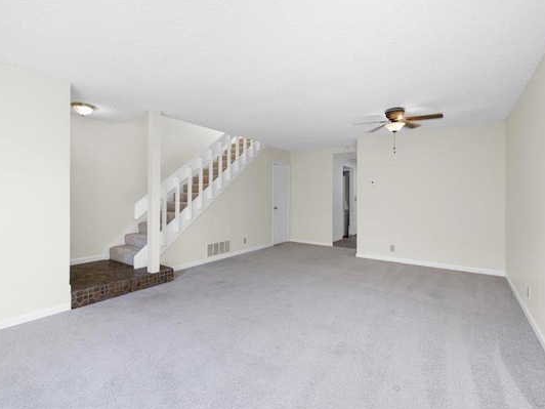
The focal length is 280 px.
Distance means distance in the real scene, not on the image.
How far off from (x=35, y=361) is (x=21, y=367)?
87 mm

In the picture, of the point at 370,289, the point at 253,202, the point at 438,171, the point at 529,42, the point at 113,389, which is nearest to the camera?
the point at 113,389

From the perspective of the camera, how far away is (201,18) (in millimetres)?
1866

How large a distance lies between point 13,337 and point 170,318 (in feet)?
4.26

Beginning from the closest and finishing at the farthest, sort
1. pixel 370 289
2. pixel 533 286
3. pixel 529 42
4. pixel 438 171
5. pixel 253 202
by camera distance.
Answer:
pixel 529 42 → pixel 533 286 → pixel 370 289 → pixel 438 171 → pixel 253 202

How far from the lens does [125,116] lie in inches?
170

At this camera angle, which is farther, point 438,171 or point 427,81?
point 438,171

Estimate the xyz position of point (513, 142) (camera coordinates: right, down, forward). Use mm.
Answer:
(3307, -851, 3923)

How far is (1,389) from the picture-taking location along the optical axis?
1.79 m

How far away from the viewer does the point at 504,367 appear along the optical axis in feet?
6.99

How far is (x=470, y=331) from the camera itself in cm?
268

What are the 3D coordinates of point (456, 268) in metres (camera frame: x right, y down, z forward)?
(3.15, 1.08, 4.93)

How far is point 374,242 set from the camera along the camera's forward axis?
5733 mm

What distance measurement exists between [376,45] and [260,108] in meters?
1.88

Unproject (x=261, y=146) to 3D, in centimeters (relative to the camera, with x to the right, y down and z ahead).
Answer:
(-26, -138, 655)

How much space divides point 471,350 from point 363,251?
3.49 metres

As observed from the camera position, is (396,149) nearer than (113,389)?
No

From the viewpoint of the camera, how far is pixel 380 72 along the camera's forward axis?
8.92 ft

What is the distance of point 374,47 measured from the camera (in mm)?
2262

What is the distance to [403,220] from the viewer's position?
5.43 metres

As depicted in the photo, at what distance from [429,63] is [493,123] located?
10.0ft

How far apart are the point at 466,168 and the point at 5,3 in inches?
235

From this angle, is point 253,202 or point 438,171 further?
point 253,202
